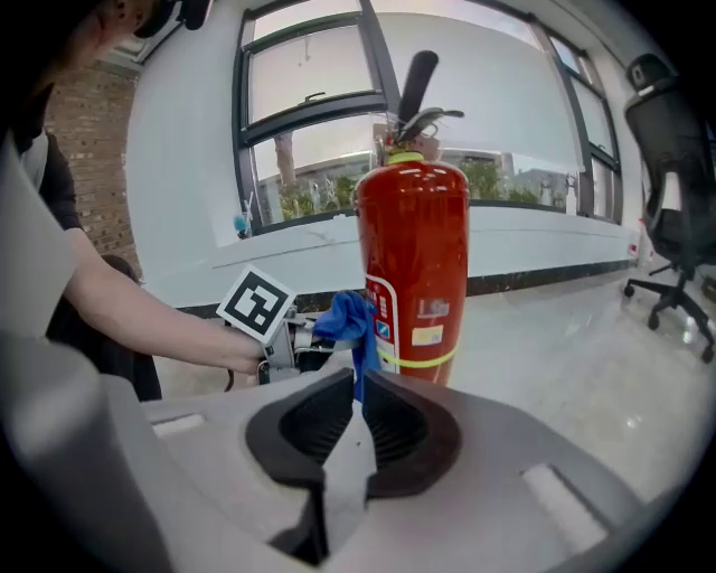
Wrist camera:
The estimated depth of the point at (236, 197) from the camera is 78.8 cm.
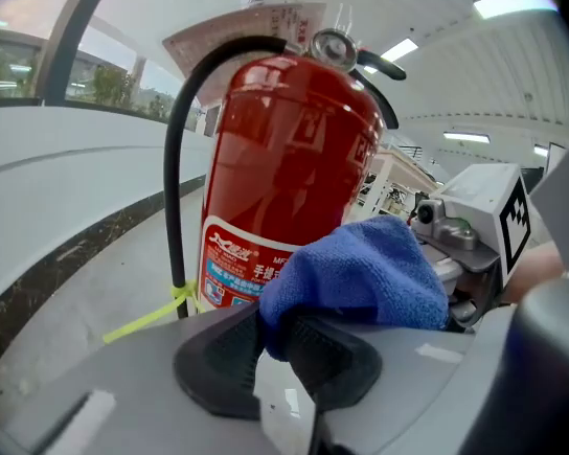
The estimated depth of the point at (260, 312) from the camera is 9.0 cm.
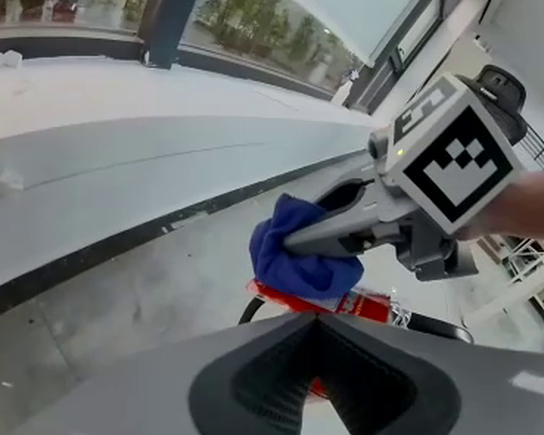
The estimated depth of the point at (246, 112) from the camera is 56.5 cm.
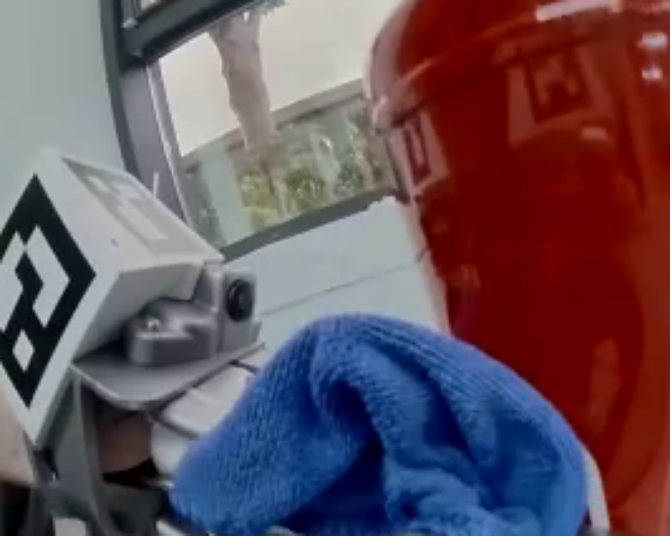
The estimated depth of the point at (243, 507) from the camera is 8.1 cm.
